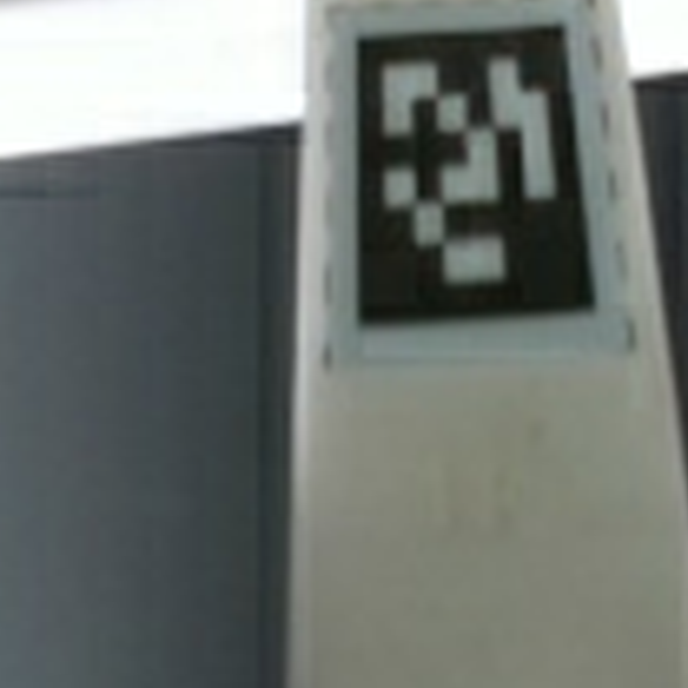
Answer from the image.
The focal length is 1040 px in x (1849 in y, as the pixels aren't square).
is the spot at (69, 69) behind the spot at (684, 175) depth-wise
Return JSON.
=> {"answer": false}
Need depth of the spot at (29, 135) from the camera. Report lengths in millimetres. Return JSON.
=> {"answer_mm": 202}
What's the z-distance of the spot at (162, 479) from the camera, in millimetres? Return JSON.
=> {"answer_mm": 297}
